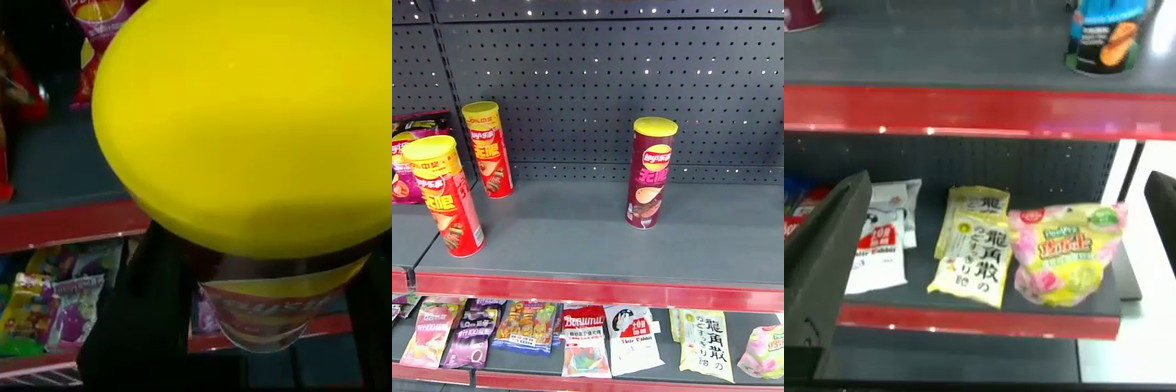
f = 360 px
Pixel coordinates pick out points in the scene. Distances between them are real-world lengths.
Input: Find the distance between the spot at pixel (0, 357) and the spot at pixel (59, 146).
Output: 19.6 inches
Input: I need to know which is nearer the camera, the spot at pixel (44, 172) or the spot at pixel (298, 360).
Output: the spot at pixel (44, 172)
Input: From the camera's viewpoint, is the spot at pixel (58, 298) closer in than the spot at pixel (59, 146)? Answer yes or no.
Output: no
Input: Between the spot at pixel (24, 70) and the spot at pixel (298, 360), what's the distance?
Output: 36.8 inches
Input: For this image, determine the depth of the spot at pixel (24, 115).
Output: 20.2 inches
